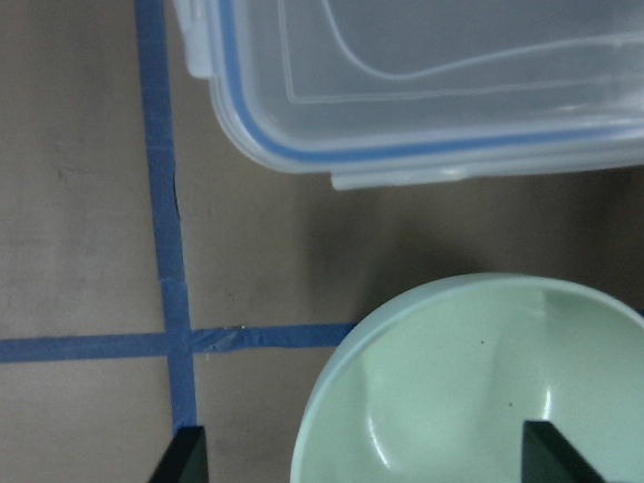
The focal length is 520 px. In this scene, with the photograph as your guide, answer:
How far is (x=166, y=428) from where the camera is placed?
0.709 feet

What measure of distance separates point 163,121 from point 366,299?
0.10 metres

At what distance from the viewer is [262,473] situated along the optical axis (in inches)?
8.84

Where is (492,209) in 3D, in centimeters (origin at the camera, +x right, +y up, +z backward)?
(6.8, 1.3, -20.8)

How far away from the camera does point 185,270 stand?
203 mm

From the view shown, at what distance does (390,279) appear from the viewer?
0.21m

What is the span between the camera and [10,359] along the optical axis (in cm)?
20.5

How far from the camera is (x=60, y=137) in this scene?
18.9cm

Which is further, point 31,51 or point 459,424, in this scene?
point 459,424

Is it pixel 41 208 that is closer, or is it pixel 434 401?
pixel 41 208

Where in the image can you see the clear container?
(443, 69)

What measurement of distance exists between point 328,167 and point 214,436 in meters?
0.15

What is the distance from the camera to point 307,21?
187mm

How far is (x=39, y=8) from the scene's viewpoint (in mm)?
180

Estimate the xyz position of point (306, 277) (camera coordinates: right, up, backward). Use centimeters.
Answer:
(-0.6, -1.4, -20.7)

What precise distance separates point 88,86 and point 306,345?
12.8 centimetres

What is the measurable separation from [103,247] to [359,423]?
12.3 cm
